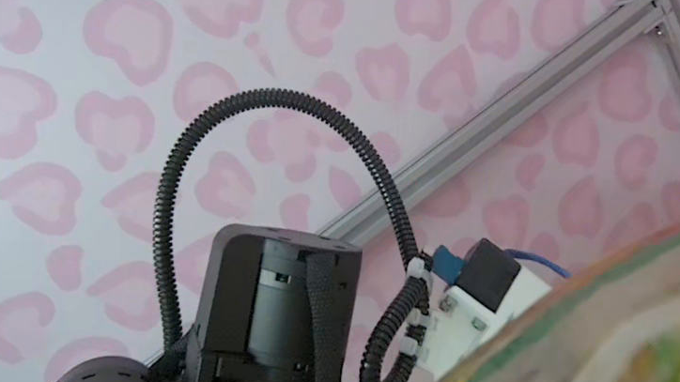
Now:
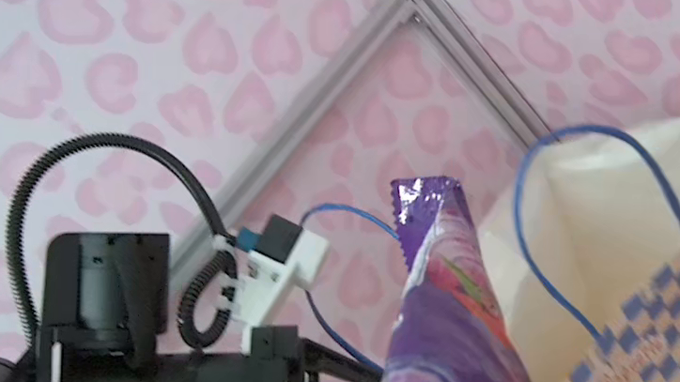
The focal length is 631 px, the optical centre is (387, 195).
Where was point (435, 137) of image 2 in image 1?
[636, 171]
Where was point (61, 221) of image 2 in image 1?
[226, 158]
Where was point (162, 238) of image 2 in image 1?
moved
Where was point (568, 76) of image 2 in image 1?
out of view
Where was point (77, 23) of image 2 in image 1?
out of view
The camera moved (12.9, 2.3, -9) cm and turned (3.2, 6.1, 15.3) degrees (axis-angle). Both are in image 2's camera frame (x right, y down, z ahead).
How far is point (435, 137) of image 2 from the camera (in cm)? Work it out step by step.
In image 1: (636, 171)
Lens distortion: small
With the camera's turn undone = (636, 171) rotated by (-3.2, -6.1, -15.3) degrees = (551, 152)
Shift in x = 551 − 435 = 116 px
Pixels from centre = 551 − 387 = 164 px
Depth = (focal length × move right − pixels from centre × move ahead) / shift = (631 × 12.9 − 164 × (-9)) / 116 = (8139.9 − (-1476)) / 116 = 9615.9 / 116 = 82.9 cm
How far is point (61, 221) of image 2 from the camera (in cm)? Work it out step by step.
In image 1: (226, 158)
Lens distortion: small
With the camera's turn undone = (226, 158) rotated by (-3.2, -6.1, -15.3) degrees = (153, 247)
Shift in x = 153 − 61 = 92 px
Pixels from centre = 153 − 387 = -234 px
Depth = (focal length × move right − pixels from centre × move ahead) / shift = (631 × 12.9 − (-234) × (-9)) / 92 = (8139.9 − 2106) / 92 = 6033.9 / 92 = 65.6 cm
